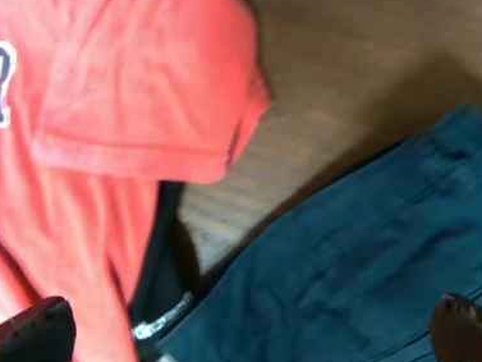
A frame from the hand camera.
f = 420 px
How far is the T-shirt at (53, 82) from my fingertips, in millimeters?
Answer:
205 millimeters
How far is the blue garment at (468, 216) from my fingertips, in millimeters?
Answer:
158 millimeters
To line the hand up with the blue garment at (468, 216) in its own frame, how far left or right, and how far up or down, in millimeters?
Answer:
right by 109 millimeters, then down by 41 millimeters
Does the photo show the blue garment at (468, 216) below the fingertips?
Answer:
no
